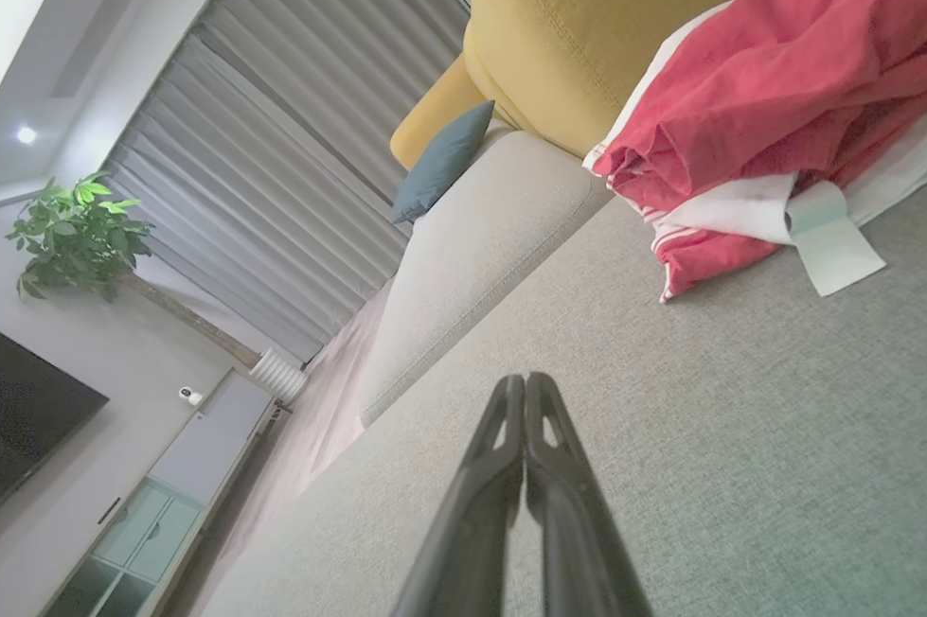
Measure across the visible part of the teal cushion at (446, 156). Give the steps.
Physical size ≈ 58.4 cm
Edge pixels: (397, 223), (488, 101)
Apparent size = √((488 - 397)² + (223 - 101)²) = 152 px
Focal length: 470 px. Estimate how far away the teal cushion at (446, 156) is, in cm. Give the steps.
Distance = focal length × physical size / apparent size = 470 × 58.4 / 152 = 180.6 cm
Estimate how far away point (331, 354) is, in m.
3.56
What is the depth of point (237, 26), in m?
3.06
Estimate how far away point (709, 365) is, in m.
0.21
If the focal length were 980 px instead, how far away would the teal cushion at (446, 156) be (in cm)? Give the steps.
Distance = focal length × physical size / apparent size = 980 × 58.4 / 152 = 376.5 cm
